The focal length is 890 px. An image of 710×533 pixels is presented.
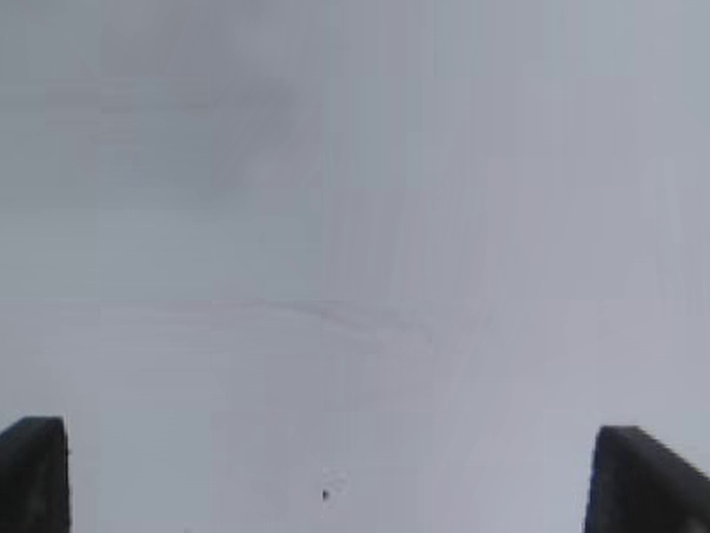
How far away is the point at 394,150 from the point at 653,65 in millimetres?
87

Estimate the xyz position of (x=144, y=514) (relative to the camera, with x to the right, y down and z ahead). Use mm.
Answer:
(-67, 79, 285)

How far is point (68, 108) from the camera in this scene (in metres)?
0.282

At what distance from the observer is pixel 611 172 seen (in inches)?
11.39

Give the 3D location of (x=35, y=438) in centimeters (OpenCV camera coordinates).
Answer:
(-3.9, 2.1, 10.7)

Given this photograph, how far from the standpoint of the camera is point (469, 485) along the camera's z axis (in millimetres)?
289

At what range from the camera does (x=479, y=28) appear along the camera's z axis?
28.7 cm

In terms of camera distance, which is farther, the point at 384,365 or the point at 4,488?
the point at 384,365

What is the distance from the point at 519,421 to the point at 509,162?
8.3cm

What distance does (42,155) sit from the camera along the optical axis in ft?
0.924

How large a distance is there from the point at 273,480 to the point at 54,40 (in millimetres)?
157

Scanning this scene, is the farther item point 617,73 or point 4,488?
point 617,73

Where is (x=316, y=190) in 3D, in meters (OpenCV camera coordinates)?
(-0.012, -0.025, 0.285)

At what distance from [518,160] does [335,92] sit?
0.063 meters

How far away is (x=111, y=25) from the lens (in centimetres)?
28.2

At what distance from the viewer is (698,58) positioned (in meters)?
0.290

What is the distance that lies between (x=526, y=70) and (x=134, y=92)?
126 millimetres

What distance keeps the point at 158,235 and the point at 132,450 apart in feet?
0.228

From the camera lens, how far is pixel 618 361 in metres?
0.290

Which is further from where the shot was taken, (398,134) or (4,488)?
(398,134)

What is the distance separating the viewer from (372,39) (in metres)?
0.286
